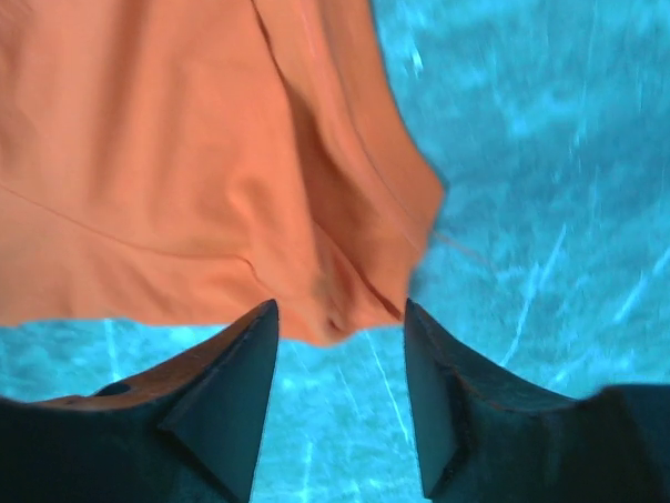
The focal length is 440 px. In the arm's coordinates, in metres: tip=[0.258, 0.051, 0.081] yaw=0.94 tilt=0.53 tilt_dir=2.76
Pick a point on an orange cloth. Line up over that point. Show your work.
Orange cloth: at (204, 154)
Spot straight below the gripper: (364, 248)
Error right in the picture ≈ -0.079 m
Error up in the picture ≈ 0.042 m
Picture right, in the arm's axes = (cos(yaw), sin(yaw)) = (cos(0.94), sin(0.94)) = (0.590, 0.808)
Picture up, in the arm's axes = (-sin(yaw), cos(yaw)) = (-0.808, 0.590)
Move = error right × picture right + error up × picture up = -0.079 × (0.590, 0.808) + 0.042 × (-0.808, 0.590) = (-0.081, -0.039) m
New position = tip + move = (0.258, 0.051) + (-0.081, -0.039) = (0.177, 0.012) m
Length of the move = √((-0.081)² + (-0.039)²) = 0.090 m
Lined up before moving (within 0.02 m)? 0.090 ≥ 0.02, so no
